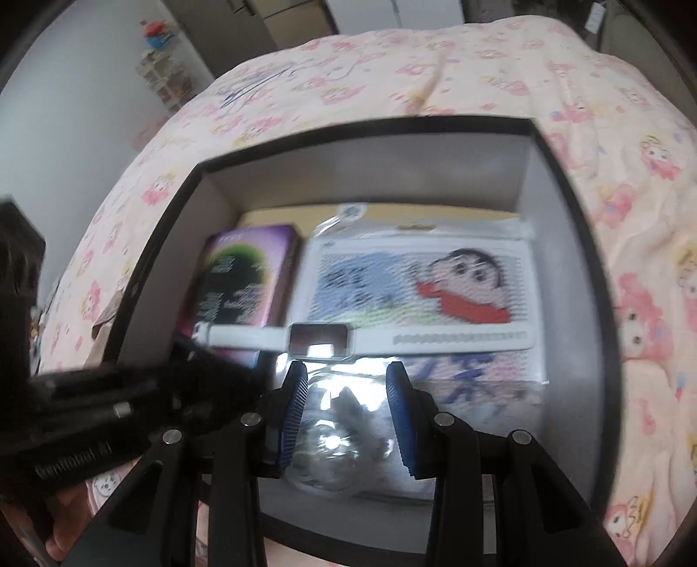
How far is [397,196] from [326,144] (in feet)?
0.247

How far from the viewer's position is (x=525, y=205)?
0.168 metres

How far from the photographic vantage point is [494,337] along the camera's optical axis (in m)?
0.137

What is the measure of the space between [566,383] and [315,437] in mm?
139

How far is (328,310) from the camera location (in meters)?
0.178

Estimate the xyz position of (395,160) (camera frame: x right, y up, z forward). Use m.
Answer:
(0.039, 0.104, 0.183)

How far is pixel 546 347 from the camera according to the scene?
4.98 inches

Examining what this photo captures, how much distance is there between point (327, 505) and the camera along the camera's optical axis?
0.462 feet

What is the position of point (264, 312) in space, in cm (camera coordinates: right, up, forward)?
(-5.6, -1.0, 18.4)

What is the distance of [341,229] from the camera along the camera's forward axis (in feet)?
0.695

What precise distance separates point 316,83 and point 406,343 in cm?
58.7

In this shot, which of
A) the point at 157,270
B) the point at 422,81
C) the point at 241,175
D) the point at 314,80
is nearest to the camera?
the point at 157,270

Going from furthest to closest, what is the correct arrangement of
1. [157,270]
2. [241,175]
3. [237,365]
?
[241,175] > [157,270] > [237,365]

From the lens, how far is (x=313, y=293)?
0.613 ft

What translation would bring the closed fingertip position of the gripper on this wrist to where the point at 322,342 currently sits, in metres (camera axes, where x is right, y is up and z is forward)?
(-0.014, 0.010, 0.033)

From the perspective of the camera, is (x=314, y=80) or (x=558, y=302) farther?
(x=314, y=80)

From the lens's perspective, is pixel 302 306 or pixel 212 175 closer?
pixel 302 306

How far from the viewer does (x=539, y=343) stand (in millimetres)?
129

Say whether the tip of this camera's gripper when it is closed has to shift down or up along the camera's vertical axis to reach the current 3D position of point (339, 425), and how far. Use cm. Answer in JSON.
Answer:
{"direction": "down", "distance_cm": 3.2}

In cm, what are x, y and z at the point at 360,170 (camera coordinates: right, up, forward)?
(1.3, 10.3, 19.9)

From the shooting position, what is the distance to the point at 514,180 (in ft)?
0.543

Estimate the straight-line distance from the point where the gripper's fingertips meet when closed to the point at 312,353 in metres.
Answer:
0.037

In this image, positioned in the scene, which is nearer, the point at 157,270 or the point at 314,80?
the point at 157,270

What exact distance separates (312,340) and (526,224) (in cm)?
18.1

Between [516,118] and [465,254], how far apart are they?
0.108m

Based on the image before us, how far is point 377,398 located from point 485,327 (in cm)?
7.4

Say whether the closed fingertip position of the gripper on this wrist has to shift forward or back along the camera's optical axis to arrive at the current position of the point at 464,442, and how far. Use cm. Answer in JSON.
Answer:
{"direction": "back", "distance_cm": 6.6}
